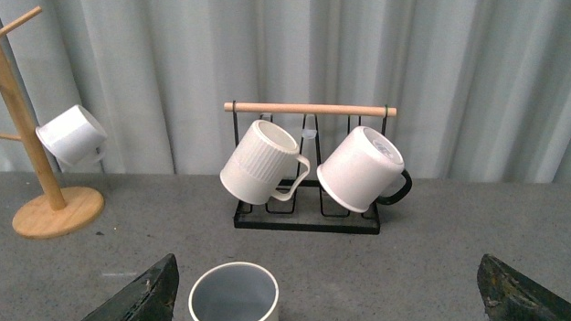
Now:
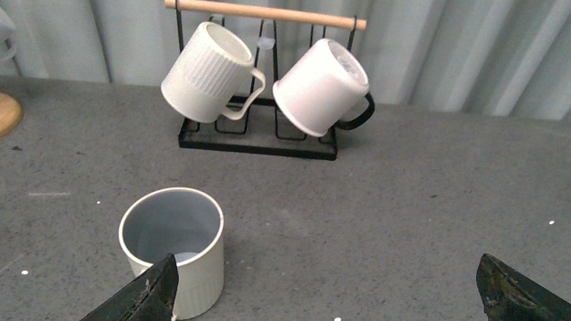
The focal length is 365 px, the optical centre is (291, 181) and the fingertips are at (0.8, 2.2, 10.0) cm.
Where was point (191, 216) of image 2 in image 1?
[249, 288]
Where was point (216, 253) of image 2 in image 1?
out of view
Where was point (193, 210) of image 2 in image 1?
[251, 283]
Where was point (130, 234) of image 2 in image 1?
[197, 304]
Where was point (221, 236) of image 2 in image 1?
[276, 307]
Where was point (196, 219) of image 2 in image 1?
[254, 291]
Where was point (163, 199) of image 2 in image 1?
[225, 273]
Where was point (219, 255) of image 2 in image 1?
out of view
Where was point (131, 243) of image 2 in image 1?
[198, 313]
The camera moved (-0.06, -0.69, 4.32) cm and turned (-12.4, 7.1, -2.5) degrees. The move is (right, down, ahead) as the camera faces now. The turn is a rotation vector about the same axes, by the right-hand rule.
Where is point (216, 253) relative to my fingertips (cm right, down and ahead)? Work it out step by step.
Same point in image 1: out of view, so can't triangulate
Depth by eye ≈ 29.5 cm
Right of the camera = (x - centre x) × depth / focal length = (216 - 291) × 29.5 / 365 = -6.1 cm
Down from the camera = (y - centre y) × depth / focal length = (253 - 181) × 29.5 / 365 = 5.8 cm
Offset = (right, down, depth) - fingertips = (-6.1, 5.8, 29.5) - (0.8, 2.2, 10.0) = (-6.9, 3.6, 19.5) cm
Between the fingers? no
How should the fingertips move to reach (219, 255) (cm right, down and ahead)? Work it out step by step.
Same point in image 1: out of view, so can't triangulate
Depth by eye ≈ 30.7 cm
Right of the camera = (x - centre x) × depth / focal length = (219 - 291) × 30.7 / 365 = -6.1 cm
Down from the camera = (y - centre y) × depth / focal length = (255 - 181) × 30.7 / 365 = 6.2 cm
Offset = (right, down, depth) - fingertips = (-6.1, 6.2, 30.7) - (0.8, 2.2, 10.0) = (-6.9, 4.0, 20.7) cm
Between the fingers? no
